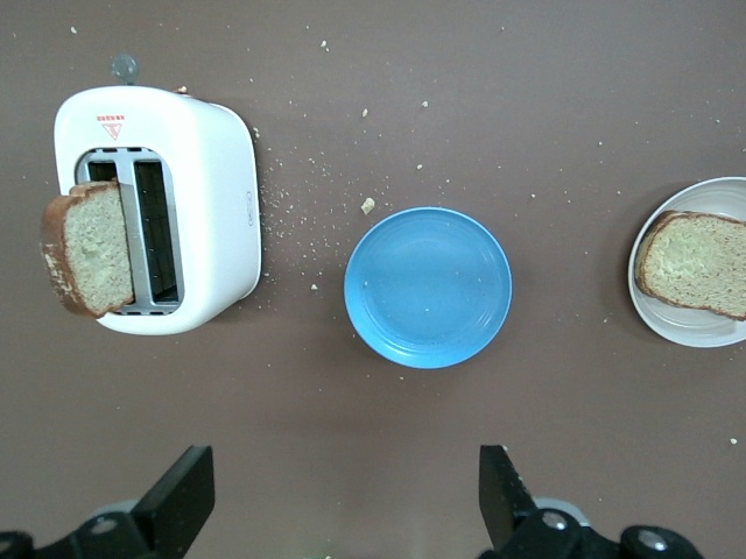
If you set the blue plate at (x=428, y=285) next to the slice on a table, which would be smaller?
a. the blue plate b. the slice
b.

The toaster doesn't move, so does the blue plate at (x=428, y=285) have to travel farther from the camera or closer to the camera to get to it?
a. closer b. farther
a.

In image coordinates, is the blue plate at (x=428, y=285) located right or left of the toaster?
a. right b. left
a.

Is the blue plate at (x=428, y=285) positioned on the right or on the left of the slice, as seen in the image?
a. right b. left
a.

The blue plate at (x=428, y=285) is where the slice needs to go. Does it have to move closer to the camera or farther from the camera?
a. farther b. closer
a.

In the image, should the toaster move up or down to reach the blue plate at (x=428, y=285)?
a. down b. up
a.

